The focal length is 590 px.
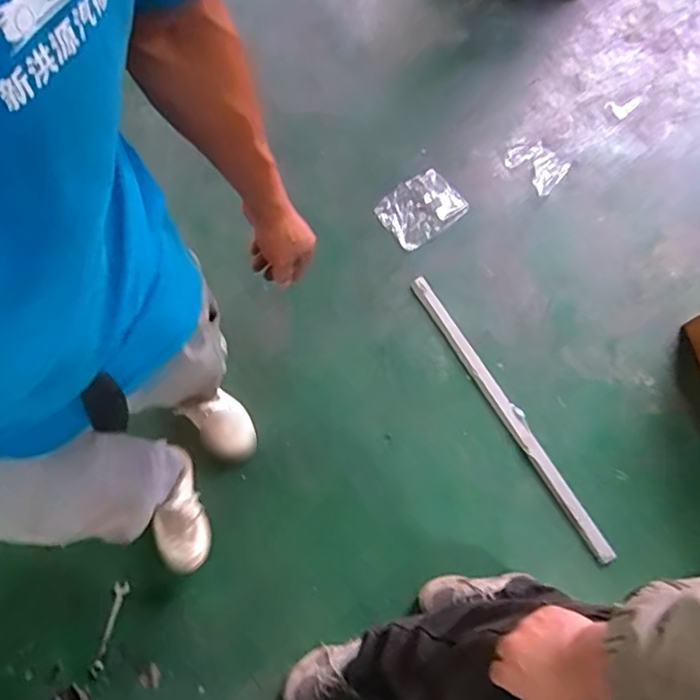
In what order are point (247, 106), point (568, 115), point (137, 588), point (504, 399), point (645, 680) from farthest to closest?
point (568, 115), point (504, 399), point (137, 588), point (247, 106), point (645, 680)

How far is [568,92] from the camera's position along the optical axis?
1.66 metres

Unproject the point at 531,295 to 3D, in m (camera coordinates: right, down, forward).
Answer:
(0.457, -0.137, 1.486)

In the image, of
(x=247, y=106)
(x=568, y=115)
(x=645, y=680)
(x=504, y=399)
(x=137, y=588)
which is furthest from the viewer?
(x=568, y=115)

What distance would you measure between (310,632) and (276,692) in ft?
0.43

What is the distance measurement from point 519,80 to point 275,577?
1451mm

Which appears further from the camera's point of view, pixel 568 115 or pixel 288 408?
pixel 568 115

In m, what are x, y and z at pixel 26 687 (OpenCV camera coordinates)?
(-0.658, 0.685, 1.200)

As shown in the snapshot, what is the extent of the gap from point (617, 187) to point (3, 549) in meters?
1.79

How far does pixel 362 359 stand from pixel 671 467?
779 millimetres

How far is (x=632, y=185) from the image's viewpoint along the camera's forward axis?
1697mm

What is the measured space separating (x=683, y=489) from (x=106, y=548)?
1317 millimetres

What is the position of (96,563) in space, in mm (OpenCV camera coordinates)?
(-549, 463, 1277)

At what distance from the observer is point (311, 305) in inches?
57.37

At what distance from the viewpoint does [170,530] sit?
1.20 m

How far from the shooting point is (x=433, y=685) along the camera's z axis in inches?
31.86

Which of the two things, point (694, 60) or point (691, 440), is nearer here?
point (691, 440)

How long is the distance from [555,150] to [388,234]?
20.63 inches

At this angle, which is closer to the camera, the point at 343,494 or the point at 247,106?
the point at 247,106

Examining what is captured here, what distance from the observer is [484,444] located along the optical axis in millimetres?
1394

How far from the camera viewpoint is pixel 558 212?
154.2 cm

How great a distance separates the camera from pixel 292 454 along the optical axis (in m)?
1.36

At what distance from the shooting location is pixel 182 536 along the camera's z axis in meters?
1.22
